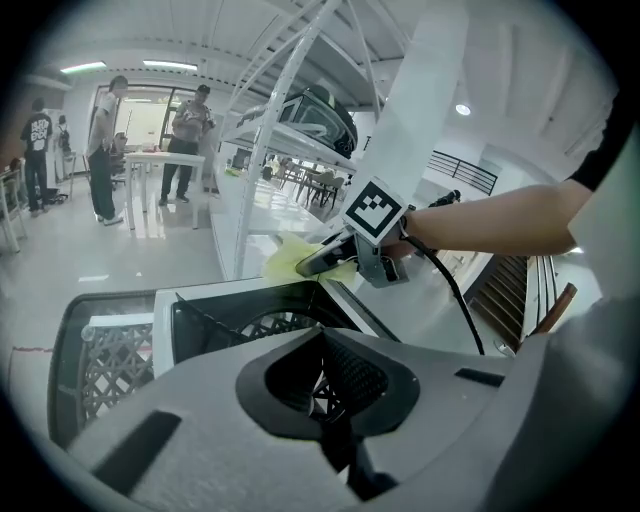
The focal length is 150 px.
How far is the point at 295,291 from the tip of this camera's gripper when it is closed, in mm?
123

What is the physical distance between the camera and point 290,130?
0.436 metres

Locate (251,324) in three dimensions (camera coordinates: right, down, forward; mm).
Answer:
(-76, 81, 153)

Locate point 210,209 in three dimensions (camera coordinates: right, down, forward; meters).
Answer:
(-1.433, -0.582, 1.718)

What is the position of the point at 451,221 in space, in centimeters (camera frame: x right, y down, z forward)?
(18.7, -4.5, 16.9)

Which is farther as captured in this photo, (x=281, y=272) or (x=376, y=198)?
(x=281, y=272)

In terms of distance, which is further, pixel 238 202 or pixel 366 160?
pixel 238 202

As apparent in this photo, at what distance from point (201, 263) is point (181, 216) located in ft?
3.314

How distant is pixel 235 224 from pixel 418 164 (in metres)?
0.882

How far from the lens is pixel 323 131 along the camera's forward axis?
466 mm

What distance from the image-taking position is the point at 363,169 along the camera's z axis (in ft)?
2.047

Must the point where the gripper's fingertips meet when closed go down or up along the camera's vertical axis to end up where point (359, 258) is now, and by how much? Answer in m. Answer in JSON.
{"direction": "up", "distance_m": 0.046}

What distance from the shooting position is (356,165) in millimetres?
712

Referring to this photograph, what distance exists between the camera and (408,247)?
0.712 feet

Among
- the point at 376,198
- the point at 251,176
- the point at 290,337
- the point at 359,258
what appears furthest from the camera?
the point at 251,176

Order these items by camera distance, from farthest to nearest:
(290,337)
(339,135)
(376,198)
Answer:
(339,135), (376,198), (290,337)

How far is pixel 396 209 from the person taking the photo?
17.1 centimetres

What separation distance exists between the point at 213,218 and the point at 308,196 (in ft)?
7.984

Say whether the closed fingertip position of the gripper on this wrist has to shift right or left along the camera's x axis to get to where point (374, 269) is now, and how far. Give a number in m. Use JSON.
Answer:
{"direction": "right", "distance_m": 0.075}

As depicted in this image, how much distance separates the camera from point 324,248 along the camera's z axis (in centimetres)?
23.9

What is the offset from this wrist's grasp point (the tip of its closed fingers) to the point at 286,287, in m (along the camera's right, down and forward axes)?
(-0.057, -0.001, 0.115)

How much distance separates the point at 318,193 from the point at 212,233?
2.635 meters

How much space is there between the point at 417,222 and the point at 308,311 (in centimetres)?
20.4

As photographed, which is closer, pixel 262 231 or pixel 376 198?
pixel 376 198

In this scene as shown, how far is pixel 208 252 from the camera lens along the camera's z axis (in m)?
1.234

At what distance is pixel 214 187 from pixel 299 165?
2.139m

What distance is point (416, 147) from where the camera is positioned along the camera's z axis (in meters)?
0.498
